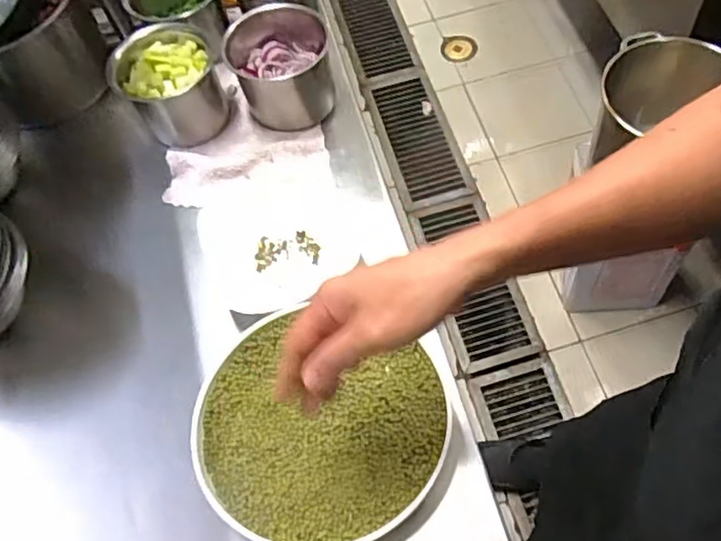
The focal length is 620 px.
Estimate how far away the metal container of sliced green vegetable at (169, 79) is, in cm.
72.0
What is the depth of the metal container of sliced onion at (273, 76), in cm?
72.9
